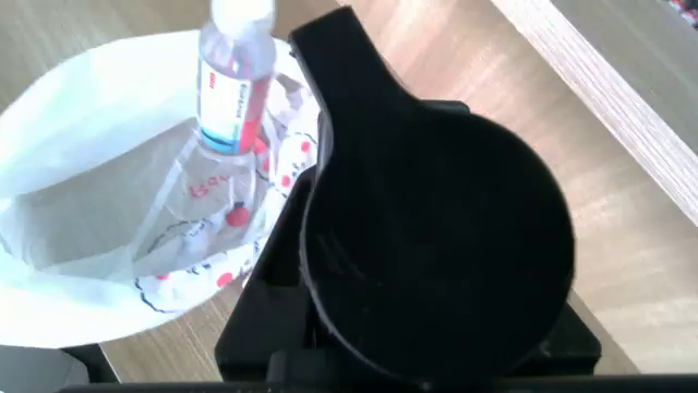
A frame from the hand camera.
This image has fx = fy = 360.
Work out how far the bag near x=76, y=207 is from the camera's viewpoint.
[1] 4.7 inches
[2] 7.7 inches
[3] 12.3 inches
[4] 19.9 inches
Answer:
3
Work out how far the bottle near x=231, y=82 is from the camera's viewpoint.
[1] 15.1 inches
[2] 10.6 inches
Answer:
2
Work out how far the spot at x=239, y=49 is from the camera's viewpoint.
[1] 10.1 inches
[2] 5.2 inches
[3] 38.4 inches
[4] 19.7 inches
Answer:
1
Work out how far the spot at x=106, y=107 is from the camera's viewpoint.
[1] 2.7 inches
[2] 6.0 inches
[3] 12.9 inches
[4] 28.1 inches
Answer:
3
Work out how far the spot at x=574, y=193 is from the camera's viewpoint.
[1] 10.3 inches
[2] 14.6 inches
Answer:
2
